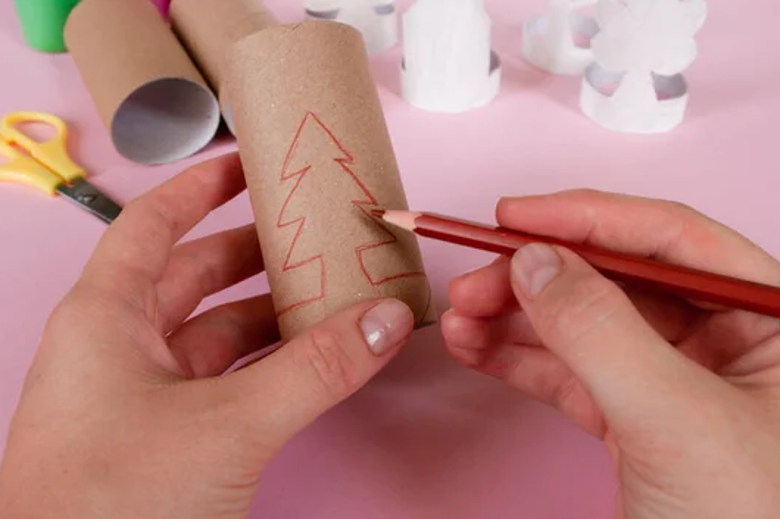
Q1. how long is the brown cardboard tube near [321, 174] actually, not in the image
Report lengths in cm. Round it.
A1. 10

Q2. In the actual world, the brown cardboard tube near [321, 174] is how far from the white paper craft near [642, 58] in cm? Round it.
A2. 20

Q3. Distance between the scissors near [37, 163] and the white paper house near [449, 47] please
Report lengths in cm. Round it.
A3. 20

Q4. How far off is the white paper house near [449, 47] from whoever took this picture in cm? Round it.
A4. 57

